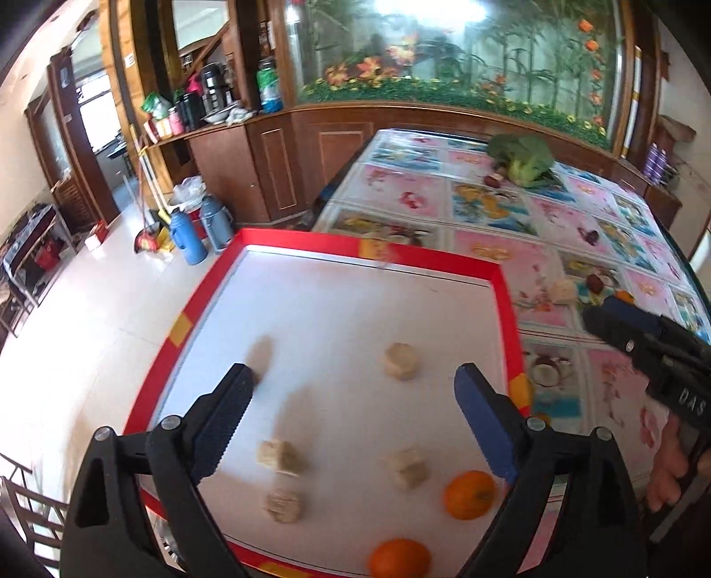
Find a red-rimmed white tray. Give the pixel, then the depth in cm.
507,320, 19 cm
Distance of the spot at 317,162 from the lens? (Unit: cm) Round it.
125
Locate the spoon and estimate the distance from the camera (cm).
Not in view.
